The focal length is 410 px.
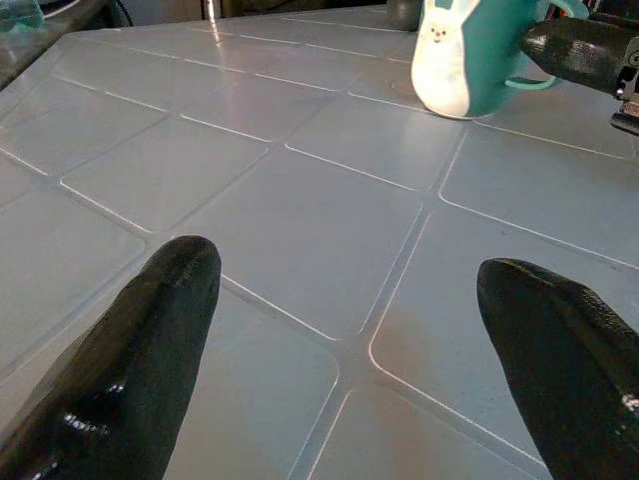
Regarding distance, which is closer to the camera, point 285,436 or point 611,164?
point 285,436

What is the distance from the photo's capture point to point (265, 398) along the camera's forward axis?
132mm

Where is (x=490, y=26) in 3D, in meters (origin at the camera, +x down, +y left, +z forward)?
(-0.122, -0.096, 0.230)

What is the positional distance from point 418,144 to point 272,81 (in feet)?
0.564

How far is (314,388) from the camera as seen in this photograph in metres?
0.135

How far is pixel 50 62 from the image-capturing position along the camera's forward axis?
17.70 inches

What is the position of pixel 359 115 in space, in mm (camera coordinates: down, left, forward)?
(-93, -28, 304)

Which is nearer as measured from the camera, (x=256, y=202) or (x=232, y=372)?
(x=232, y=372)

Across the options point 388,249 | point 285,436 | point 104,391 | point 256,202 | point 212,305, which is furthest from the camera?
point 256,202

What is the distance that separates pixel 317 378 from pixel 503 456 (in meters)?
0.060

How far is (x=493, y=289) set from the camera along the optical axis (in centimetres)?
9.4

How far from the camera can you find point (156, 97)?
1.144ft

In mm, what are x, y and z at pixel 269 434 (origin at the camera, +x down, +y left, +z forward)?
(59, 16, 123)

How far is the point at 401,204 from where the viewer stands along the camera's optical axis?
0.703 ft

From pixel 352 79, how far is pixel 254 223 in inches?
8.63

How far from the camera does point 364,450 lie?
12.0cm

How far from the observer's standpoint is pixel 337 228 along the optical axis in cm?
19.9

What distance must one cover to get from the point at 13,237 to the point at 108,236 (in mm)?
49

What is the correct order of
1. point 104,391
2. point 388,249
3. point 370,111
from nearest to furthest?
point 104,391
point 388,249
point 370,111

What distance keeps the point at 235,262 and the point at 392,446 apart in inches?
3.95

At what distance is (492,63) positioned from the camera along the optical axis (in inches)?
9.59

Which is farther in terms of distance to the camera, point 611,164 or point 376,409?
point 611,164

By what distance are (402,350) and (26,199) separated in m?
0.223
